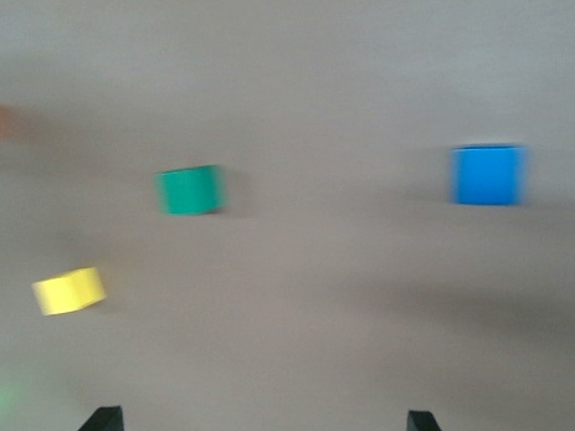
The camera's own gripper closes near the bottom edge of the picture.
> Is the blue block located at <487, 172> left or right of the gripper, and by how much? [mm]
right 173 mm
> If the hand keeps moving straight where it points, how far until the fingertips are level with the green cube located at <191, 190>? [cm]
37.7 cm
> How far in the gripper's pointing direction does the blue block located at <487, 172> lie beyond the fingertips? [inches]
10.1 in
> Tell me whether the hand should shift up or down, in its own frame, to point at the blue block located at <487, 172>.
up
